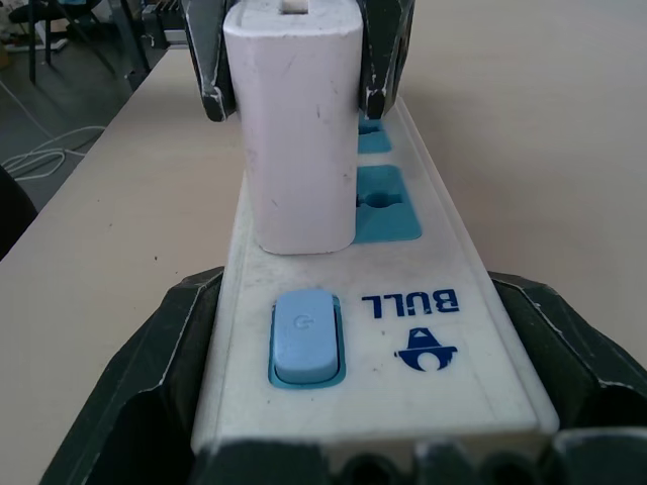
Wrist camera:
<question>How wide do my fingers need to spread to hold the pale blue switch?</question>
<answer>1.1 cm</answer>
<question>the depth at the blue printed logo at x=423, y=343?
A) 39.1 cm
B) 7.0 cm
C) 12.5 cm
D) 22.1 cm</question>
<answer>B</answer>
